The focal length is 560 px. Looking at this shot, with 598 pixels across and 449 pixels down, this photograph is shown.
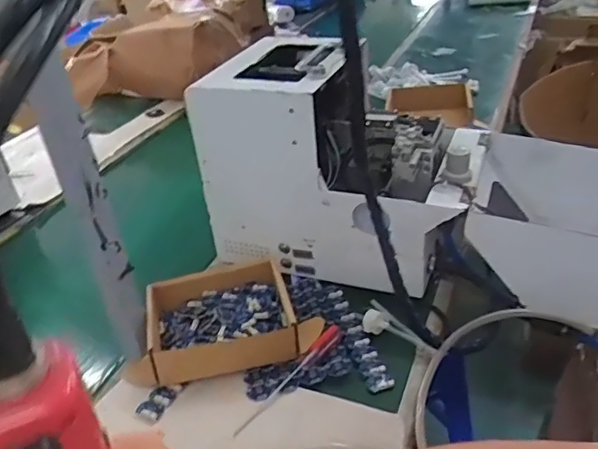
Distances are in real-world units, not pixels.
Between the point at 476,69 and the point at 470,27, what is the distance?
0.724m

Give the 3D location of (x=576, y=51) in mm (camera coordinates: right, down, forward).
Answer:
(961, -598, 1943)

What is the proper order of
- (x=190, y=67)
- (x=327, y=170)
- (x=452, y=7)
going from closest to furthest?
(x=327, y=170) < (x=190, y=67) < (x=452, y=7)

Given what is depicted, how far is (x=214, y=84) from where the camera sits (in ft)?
2.176

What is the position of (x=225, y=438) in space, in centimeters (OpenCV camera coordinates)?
(-7.4, 21.4, 56.4)

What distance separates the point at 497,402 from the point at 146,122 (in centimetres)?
113.2

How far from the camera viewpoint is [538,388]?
4.908 feet

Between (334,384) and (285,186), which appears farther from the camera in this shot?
(285,186)

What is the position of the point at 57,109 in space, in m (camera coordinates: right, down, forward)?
(-0.220, -0.104, 0.511)

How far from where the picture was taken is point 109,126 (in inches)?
54.76

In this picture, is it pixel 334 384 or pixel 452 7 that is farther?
pixel 452 7

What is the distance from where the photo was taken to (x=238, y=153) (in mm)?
682

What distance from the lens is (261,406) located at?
1.967ft

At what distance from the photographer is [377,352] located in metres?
0.649

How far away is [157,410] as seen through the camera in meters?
0.597

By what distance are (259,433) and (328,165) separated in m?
0.347

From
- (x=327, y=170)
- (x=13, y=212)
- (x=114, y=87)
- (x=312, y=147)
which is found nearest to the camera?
(x=312, y=147)

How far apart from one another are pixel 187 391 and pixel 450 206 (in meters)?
0.359

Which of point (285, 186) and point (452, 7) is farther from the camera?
point (452, 7)

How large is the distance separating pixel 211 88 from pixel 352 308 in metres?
0.321

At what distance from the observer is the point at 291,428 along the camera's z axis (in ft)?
1.854

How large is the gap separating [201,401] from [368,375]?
0.186 m

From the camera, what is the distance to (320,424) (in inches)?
22.25
